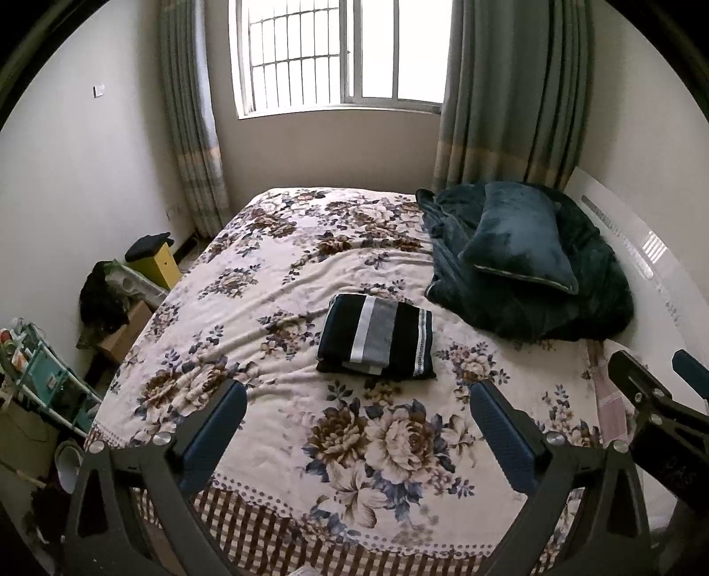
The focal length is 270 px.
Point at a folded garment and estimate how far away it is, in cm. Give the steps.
Location: (377, 339)
Edges: (322, 330), (431, 342)
Size in the image = √((431 − 322)² + (342 − 330)²) = 110 px
Actual size ≈ 30.0 cm
Distance = focal length × actual size ÷ size in the image = 270 × 30.0 ÷ 110 = 73.6 cm
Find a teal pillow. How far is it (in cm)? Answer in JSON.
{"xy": [519, 239], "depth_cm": 75.3}
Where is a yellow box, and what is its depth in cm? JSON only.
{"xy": [160, 266], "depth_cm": 136.8}
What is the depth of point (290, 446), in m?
0.554
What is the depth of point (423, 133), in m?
1.405
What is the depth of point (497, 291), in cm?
76.7
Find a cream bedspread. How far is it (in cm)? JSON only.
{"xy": [275, 275], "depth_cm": 98.6}
